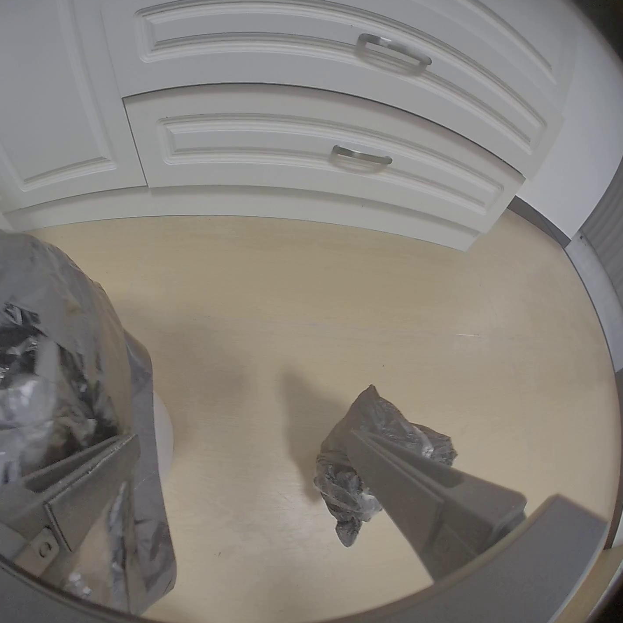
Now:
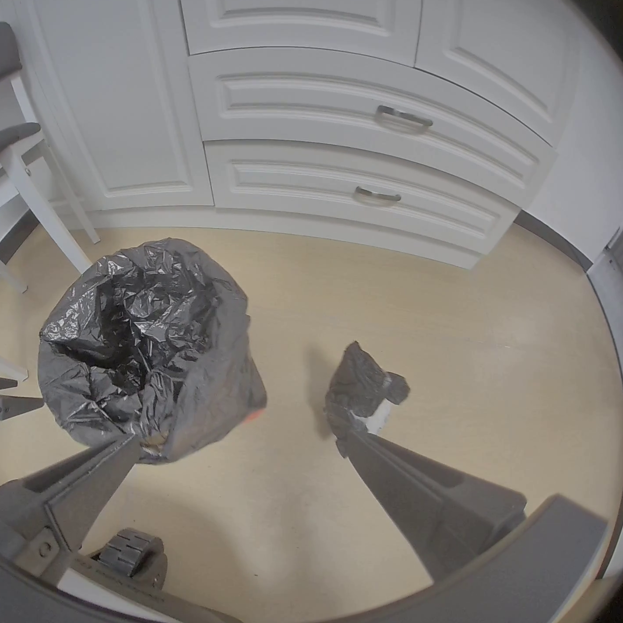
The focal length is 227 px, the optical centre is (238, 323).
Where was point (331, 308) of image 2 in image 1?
[310, 311]
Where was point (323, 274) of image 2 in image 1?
[295, 264]
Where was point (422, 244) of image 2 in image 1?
[414, 222]
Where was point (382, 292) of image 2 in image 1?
[374, 283]
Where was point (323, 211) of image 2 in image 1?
[290, 181]
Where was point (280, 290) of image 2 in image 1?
[238, 291]
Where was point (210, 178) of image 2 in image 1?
[138, 149]
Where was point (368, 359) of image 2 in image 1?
[394, 416]
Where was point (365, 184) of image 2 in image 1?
[345, 141]
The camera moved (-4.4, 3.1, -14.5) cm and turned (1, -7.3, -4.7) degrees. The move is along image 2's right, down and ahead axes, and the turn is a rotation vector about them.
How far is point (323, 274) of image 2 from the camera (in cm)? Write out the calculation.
Match in image 1: (295, 264)
Lens distortion: small
Corrected for the turn = (295, 264) rotated by (-1, 7.3, 4.7) degrees = (331, 272)
Disparity in x = 331 - 323 = 8 px, too small to triangulate
Depth by eye ≈ 53.0 cm
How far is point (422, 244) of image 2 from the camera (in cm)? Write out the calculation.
Match in image 1: (414, 222)
Lens distortion: too large to triangulate
Depth by eye ≈ 49.8 cm
